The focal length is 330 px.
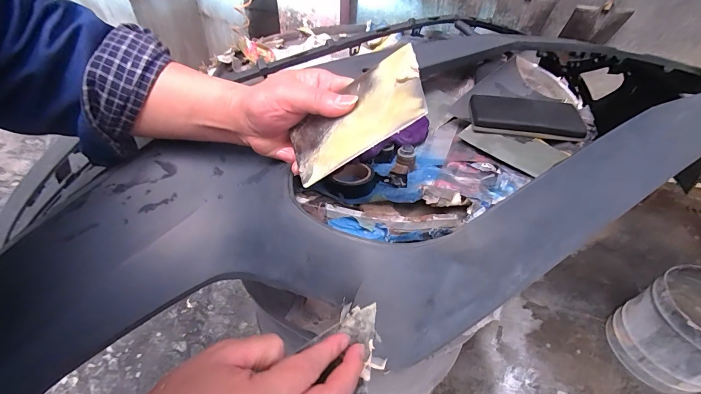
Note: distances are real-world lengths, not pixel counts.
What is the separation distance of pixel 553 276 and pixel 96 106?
4.848ft

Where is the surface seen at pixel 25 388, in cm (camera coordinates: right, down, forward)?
(-26.1, 15.4, 26.6)

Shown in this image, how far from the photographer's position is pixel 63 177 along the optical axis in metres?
0.476

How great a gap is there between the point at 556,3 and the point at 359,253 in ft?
5.540

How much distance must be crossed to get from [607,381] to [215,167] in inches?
49.91

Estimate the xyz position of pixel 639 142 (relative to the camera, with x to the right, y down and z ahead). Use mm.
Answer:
(358, -67, 409)

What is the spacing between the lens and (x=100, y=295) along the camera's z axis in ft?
0.989

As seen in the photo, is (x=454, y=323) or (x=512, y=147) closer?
(x=454, y=323)

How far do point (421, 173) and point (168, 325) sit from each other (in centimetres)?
112.0

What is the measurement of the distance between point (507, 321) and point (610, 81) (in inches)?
45.45

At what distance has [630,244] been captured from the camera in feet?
4.507

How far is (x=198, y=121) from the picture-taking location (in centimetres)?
30.6

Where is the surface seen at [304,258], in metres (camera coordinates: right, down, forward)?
(-0.038, 0.051, 0.272)

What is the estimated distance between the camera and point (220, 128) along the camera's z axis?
1.019ft

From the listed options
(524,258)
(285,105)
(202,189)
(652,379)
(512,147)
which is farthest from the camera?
(652,379)

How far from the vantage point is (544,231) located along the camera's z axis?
32.1 cm

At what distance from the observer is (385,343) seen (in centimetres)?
24.9

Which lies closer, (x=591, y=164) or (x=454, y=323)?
(x=454, y=323)

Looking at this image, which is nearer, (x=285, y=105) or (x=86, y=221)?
(x=285, y=105)

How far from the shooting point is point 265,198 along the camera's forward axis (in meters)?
0.312

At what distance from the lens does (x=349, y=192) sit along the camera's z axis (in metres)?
0.347

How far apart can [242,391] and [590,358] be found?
126.5 cm

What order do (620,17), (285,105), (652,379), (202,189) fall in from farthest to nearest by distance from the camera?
(620,17) > (652,379) > (202,189) > (285,105)
